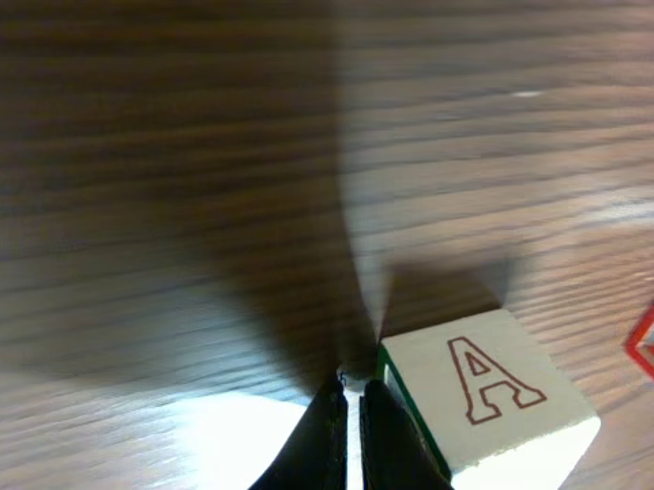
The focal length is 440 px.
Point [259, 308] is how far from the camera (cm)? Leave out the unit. 7.4
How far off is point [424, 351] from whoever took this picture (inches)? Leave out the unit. 3.4
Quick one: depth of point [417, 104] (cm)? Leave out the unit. 6.0
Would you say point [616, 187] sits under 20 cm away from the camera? yes
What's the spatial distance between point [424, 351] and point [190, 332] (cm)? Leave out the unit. 4.5
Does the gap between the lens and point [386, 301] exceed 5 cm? yes
